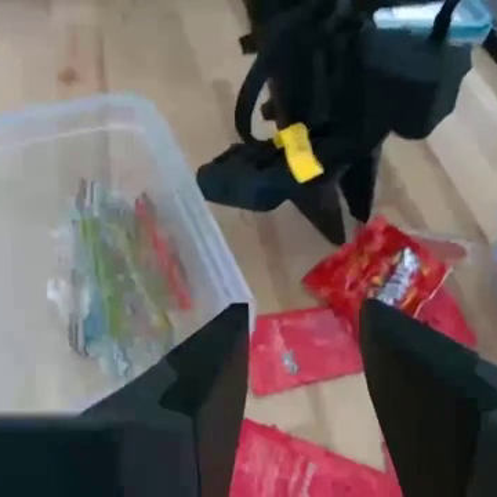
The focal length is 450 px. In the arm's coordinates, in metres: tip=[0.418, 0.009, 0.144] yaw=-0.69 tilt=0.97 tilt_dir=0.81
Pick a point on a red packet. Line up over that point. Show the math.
Red packet: at (303, 344)
Spot straight below the gripper: (259, 450)
Offset right in the picture ≈ 0.026 m
Offset up in the picture ≈ 0.061 m
Picture right, in the arm's axes = (cos(yaw), sin(yaw)) = (cos(-0.69), sin(-0.69)) = (0.771, -0.637)
Picture up, in the arm's axes = (-sin(yaw), cos(yaw)) = (0.637, 0.771)
Move = offset right × picture right + offset up × picture up = 0.026 × (0.771, -0.637) + 0.061 × (0.637, 0.771) = (0.059, 0.030) m
Target = tip + move = (0.418, 0.009) + (0.059, 0.030) = (0.477, 0.039) m
Distance to move = √(0.059² + 0.030²) = 0.066 m
Lined up before the move (within 0.02 m)? 0.066 ≥ 0.02, so no
